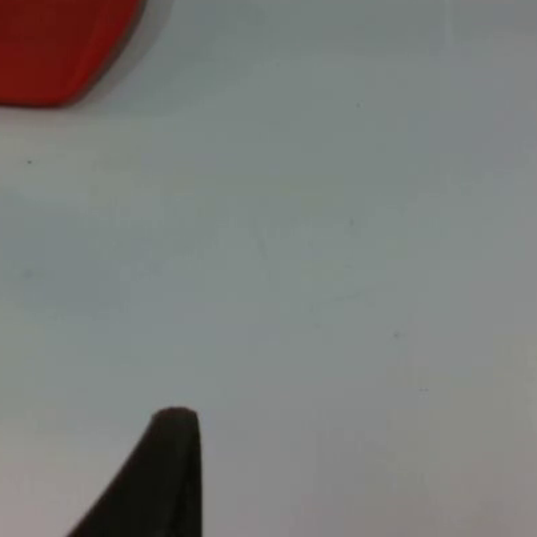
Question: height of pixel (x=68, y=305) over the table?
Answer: Its height is 0.0 centimeters.

